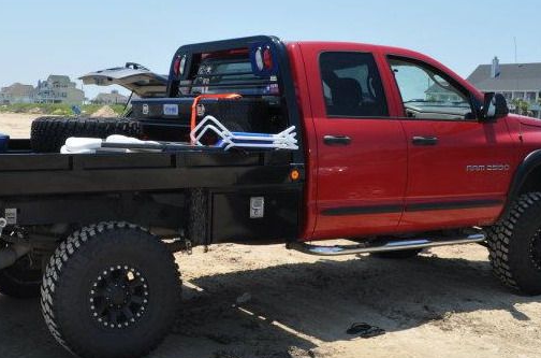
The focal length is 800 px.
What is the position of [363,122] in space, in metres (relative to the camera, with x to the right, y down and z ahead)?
(0.70, -0.43, 6.07)

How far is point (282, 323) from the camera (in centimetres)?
605

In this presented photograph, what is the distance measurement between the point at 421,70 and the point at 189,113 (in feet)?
6.73

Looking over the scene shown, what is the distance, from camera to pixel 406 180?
6.24m

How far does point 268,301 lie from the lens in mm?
6644

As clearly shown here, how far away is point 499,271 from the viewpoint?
7108mm

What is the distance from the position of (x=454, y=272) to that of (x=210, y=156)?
373 cm

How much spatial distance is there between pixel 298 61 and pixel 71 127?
1.75 meters

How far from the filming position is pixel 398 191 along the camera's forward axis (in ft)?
20.4

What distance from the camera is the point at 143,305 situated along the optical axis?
4.97 m

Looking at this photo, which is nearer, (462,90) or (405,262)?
(462,90)

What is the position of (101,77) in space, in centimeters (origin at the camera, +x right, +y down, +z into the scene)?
(-153, -92, 722)

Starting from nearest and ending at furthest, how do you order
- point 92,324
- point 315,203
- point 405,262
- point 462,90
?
point 92,324 < point 315,203 < point 462,90 < point 405,262

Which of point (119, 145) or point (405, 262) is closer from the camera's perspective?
point (119, 145)

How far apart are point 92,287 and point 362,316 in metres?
2.42

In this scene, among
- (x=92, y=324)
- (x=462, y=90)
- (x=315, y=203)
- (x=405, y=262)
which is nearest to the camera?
(x=92, y=324)

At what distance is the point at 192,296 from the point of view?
266 inches

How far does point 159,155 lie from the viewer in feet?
16.6

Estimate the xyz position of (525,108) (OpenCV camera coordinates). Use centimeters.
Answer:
(2049, -570, 6454)

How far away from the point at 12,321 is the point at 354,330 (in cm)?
251

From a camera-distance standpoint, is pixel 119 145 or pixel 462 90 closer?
pixel 119 145

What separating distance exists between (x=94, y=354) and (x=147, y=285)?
519 mm

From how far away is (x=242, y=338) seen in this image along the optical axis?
18.4 ft
